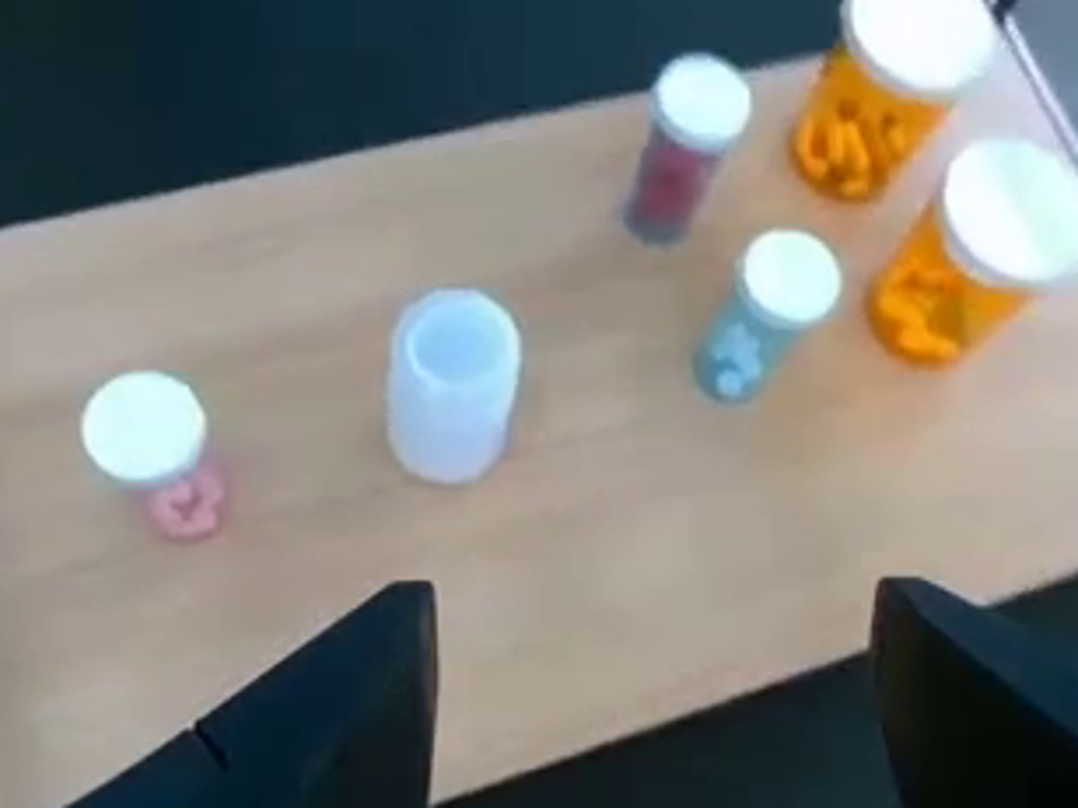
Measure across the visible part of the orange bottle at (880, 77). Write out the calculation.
Real size ≈ 3.7 cm
Edge pixels: (838, 43), (936, 123)
Size in pixels = √((936 − 838)² + (123 − 43)²) = 127 px
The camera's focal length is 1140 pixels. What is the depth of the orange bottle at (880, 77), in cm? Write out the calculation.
Distance from the camera = focal length × real size ÷ size in pixels = 1140 × 3.7 ÷ 127 = 33.2 cm
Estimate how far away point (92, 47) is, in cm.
41.0
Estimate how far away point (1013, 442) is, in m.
0.358
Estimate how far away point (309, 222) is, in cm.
34.8
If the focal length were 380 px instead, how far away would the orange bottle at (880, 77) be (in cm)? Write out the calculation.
Distance from the camera = focal length × real size ÷ size in pixels = 380 × 3.7 ÷ 127 = 11.1 cm
